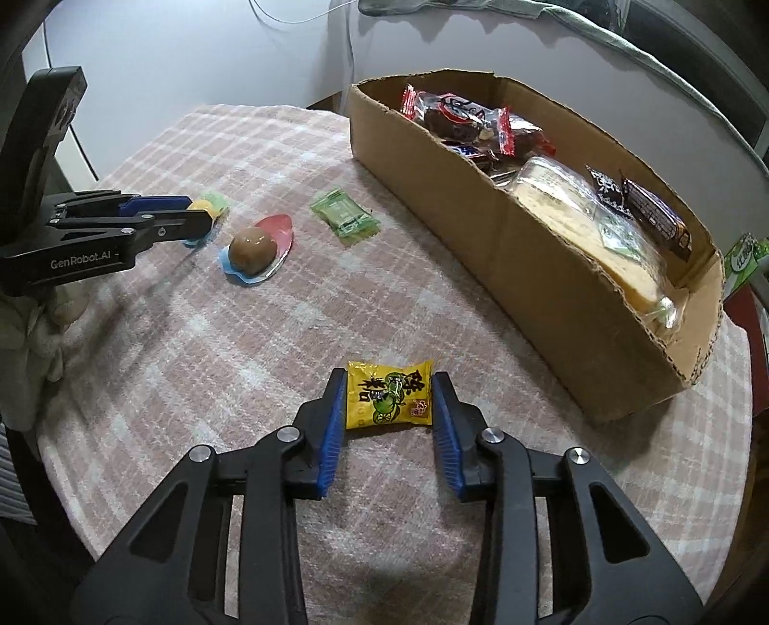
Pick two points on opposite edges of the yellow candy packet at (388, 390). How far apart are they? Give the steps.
True size ≈ 2.4 cm
Edge pixels: (388, 365), (389, 424)
Size in pixels = sqrt((389 - 388)^2 + (424 - 365)^2) = 59 px
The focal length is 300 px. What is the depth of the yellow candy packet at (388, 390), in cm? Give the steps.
Depth = focal length * true size / size in pixels = 300 * 2.4 / 59 = 12.2 cm
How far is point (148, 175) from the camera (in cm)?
22.4
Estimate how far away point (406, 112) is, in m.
0.18
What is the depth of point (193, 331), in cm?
13.4
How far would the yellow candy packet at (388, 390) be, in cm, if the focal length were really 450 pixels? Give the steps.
Depth = focal length * true size / size in pixels = 450 * 2.4 / 59 = 18.3 cm
